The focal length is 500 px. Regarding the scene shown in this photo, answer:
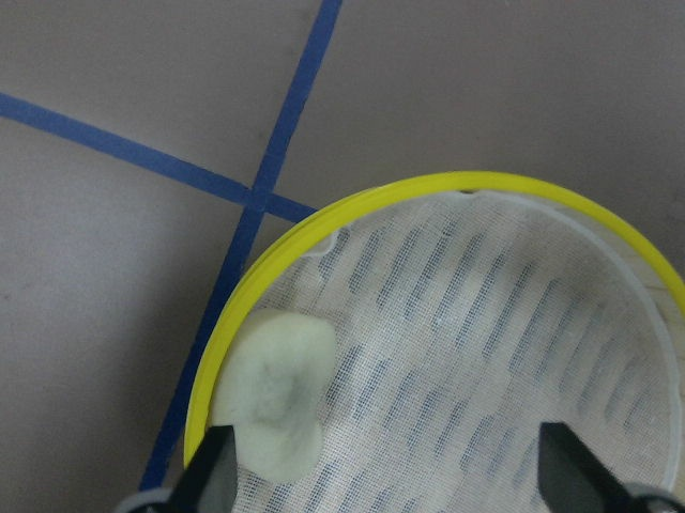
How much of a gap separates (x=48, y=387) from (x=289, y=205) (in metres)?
0.142

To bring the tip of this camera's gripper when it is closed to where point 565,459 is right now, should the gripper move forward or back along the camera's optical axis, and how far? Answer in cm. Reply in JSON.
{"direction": "back", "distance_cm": 3.4}

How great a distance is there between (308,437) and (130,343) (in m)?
0.096

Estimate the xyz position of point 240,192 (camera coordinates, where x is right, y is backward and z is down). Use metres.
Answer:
(-0.052, -0.240, -0.030)

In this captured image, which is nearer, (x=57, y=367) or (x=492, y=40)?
(x=57, y=367)

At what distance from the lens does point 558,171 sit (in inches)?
10.20

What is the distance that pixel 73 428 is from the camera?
23.4cm

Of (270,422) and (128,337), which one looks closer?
(270,422)

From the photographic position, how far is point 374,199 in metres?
0.188

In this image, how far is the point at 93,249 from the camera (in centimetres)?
23.3

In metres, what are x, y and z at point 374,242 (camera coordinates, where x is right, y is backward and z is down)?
(0.012, -0.219, -0.006)

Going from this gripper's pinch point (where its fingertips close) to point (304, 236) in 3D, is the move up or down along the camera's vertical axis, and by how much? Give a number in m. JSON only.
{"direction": "up", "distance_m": 0.065}

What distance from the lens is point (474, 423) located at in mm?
233

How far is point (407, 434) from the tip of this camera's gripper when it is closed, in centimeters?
7.5

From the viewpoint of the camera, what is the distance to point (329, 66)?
0.243 m

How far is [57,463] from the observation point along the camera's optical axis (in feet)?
0.767

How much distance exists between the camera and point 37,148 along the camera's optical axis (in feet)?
0.748

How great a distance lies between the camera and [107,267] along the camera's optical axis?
0.767 ft

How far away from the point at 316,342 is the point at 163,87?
0.140 metres

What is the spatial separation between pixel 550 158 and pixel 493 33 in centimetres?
7.0

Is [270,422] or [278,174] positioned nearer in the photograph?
[270,422]

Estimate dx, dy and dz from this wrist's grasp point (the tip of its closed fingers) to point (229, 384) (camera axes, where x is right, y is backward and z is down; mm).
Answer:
(-59, -38, -7)

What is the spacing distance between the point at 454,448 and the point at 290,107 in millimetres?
181

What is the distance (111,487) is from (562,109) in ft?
0.967

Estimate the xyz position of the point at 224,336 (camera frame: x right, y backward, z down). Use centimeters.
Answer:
(-4.6, -18.6, 3.0)
